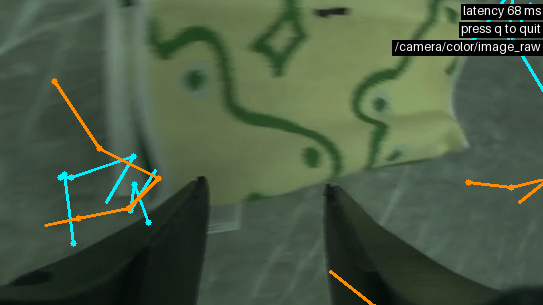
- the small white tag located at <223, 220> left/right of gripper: left
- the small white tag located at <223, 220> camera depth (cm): 29.6
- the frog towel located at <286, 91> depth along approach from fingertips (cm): 11.9
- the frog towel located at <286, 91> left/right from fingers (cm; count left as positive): -0.6
